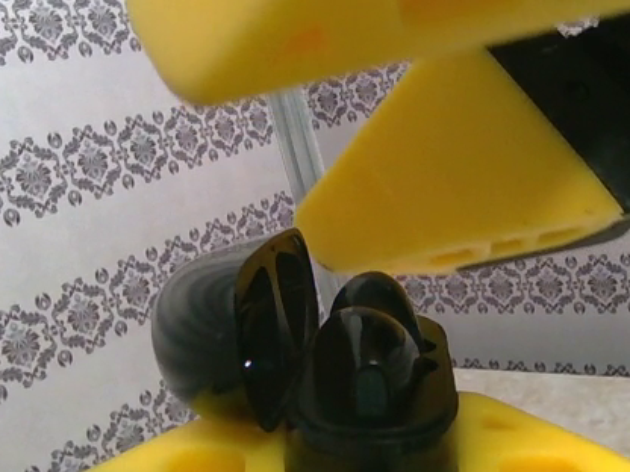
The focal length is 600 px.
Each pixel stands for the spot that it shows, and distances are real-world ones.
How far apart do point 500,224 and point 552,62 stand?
3.9 cm

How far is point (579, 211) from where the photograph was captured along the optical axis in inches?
4.46

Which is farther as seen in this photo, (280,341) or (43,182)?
(43,182)

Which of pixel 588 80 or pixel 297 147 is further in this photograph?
pixel 297 147

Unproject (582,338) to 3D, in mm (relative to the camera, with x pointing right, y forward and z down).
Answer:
(308, 667, 119)

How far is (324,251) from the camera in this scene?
4.72 inches

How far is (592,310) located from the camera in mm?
649

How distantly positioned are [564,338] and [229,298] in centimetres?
68.9

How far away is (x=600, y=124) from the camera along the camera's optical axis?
0.12 m

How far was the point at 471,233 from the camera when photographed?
115 mm

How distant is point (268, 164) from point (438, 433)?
2.399 feet

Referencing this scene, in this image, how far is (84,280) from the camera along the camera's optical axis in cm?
58.2

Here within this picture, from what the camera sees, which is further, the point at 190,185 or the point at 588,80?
the point at 190,185

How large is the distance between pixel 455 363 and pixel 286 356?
2.442 feet

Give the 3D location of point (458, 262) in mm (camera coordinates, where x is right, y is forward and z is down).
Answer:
(29, 120, 5)

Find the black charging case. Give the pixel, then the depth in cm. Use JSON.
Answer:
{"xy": [364, 460], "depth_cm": 6.1}

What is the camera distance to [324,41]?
0.152ft

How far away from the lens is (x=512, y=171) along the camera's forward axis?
0.12 metres
